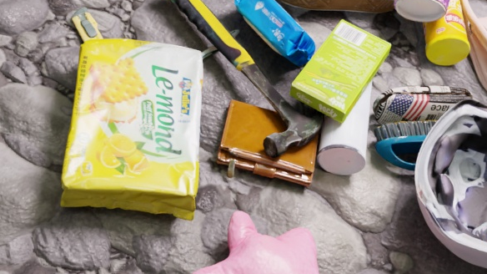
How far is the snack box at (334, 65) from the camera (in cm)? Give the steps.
Edges: (366, 31), (313, 109)
Real size ≈ 13.2 cm
Apparent size = √((366 - 313)² + (109 - 31)²) = 94 px
Focal length ≈ 770 px
Distance = focal length · real size / apparent size = 770 · 13.2 / 94 = 108.1 cm
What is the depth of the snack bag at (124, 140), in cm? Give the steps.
Edges: (131, 39), (131, 210)
Real size ≈ 21.4 cm
Apparent size = 210 - 39 = 171 px
Distance = focal length · real size / apparent size = 770 · 21.4 / 171 = 96.4 cm
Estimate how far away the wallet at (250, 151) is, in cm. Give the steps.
Edges: (221, 136), (315, 158)
Real size ≈ 13.0 cm
Apparent size = √((315 - 221)² + (158 - 136)²) = 97 px
Distance = focal length · real size / apparent size = 770 · 13.0 / 97 = 103.2 cm
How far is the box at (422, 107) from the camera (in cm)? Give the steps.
Edges: (373, 105), (471, 97)
Real size ≈ 14.8 cm
Apparent size = √((471 - 373)² + (105 - 97)²) = 98 px
Distance = focal length · real size / apparent size = 770 · 14.8 / 98 = 116.3 cm
